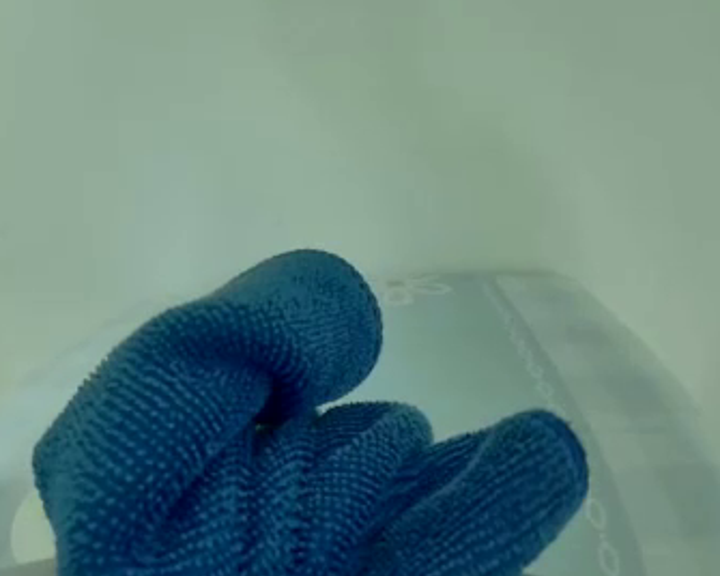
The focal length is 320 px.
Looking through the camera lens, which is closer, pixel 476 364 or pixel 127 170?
pixel 476 364

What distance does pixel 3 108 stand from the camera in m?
0.481

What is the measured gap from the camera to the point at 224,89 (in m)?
0.478

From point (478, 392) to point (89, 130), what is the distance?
0.804m

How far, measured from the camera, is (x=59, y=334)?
65.8 centimetres

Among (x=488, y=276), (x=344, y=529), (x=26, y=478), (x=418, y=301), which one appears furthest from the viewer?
(x=488, y=276)

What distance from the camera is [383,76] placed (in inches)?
17.85

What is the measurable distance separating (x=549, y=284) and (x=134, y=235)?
0.747 m

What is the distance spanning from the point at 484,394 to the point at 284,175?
43.0 centimetres

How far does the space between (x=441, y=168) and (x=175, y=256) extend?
1.650 ft

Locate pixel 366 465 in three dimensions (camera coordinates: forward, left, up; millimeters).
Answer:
(72, -3, -42)

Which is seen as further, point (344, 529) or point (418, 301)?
point (418, 301)

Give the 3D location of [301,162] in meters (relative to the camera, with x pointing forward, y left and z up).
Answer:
(0.509, 0.083, 0.199)

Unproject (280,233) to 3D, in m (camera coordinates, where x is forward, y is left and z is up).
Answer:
(0.553, 0.132, 0.097)

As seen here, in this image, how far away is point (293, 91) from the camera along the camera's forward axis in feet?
1.550

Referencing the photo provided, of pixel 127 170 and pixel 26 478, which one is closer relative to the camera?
pixel 26 478

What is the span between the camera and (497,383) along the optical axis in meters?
0.272

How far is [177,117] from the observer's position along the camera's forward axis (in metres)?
0.498

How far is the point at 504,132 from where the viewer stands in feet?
1.504

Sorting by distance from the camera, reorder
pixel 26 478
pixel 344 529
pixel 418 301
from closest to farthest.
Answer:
pixel 344 529 → pixel 26 478 → pixel 418 301

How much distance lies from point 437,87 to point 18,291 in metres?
1.130

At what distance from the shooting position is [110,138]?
0.518 metres

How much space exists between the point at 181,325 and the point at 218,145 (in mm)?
556
